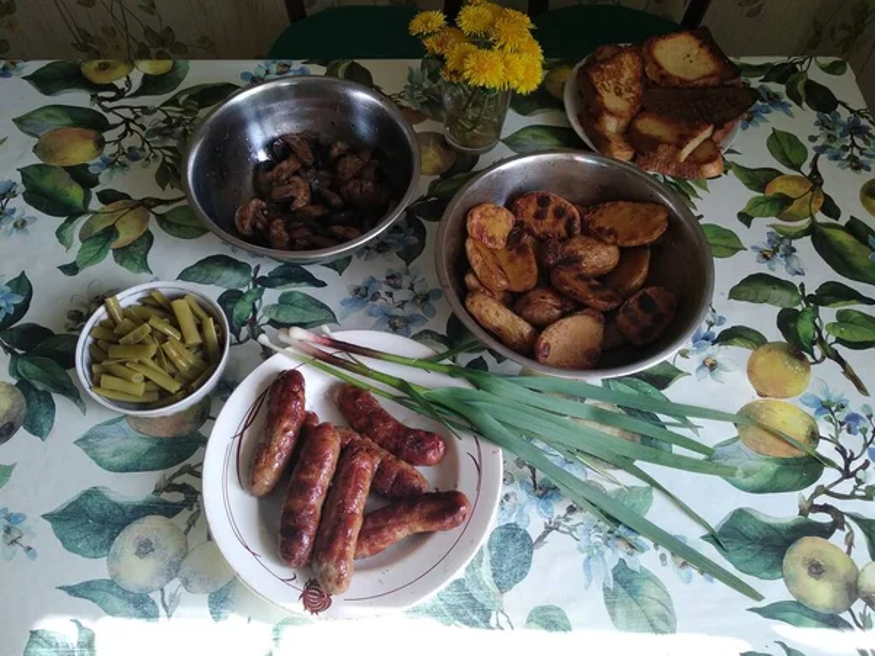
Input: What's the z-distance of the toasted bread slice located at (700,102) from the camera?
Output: 99.4 cm
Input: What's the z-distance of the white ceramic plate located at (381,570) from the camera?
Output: 76.7 cm
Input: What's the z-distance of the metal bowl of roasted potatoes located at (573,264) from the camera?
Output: 88.9 cm
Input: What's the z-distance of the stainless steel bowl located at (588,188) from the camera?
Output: 94.1 cm
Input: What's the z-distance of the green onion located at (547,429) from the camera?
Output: 80.0 cm
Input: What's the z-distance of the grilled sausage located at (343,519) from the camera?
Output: 75.3 cm
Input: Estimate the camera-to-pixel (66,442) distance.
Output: 84.0 cm
